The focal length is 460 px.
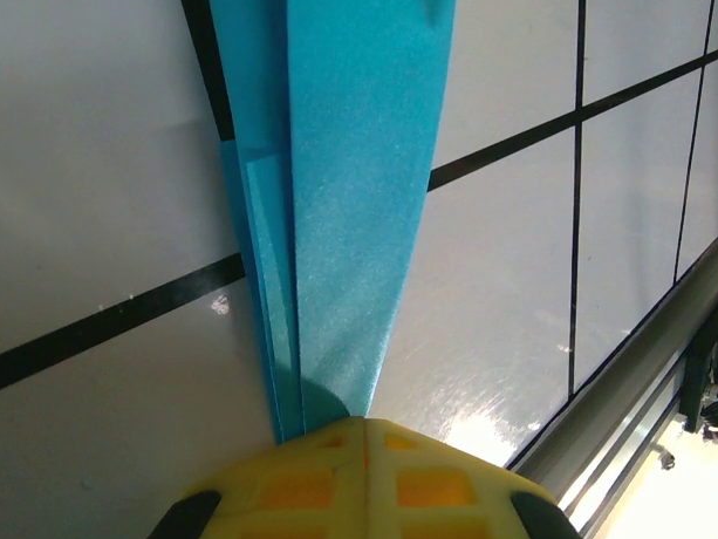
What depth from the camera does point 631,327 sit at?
0.641 ft

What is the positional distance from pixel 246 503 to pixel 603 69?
140mm

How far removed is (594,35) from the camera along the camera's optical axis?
123 millimetres

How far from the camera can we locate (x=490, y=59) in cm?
9.8

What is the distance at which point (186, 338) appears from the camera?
0.219ft

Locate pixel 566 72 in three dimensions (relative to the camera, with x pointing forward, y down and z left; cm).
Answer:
(11.8, -5.0, -5.3)

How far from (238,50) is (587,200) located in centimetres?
11.8

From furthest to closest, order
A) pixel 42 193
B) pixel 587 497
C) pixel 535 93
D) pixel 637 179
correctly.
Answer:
pixel 587 497 → pixel 637 179 → pixel 535 93 → pixel 42 193

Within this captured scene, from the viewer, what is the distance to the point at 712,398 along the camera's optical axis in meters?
0.290

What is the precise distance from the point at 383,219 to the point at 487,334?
0.058 meters

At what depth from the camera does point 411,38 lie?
74 millimetres

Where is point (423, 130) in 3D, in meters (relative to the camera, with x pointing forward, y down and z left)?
(0.079, -0.024, -0.011)

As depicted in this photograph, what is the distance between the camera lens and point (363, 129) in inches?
2.82

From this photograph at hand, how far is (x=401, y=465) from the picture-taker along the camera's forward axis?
0.235 feet

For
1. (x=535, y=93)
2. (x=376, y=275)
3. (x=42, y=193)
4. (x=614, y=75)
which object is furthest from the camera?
(x=614, y=75)

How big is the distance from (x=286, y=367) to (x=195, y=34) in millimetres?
50

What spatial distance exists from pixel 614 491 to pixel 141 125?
0.272 m

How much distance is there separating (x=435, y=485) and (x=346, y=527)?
0.020 meters

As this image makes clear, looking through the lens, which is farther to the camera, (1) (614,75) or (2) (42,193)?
(1) (614,75)

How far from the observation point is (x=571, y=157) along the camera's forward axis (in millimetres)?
130

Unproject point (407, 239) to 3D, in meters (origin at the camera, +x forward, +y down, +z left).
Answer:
(0.082, -0.005, -0.008)

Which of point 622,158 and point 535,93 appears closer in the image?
point 535,93
